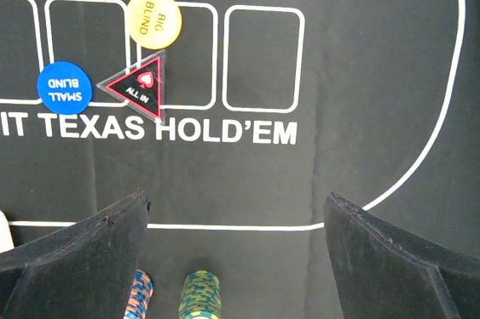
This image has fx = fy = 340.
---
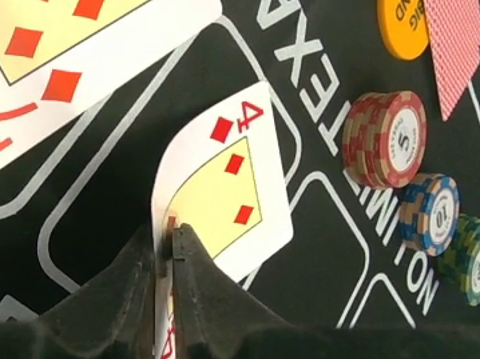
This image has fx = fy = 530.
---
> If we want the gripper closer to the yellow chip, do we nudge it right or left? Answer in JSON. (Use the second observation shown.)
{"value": "right"}
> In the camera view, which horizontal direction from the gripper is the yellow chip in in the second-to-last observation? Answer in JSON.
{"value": "left"}
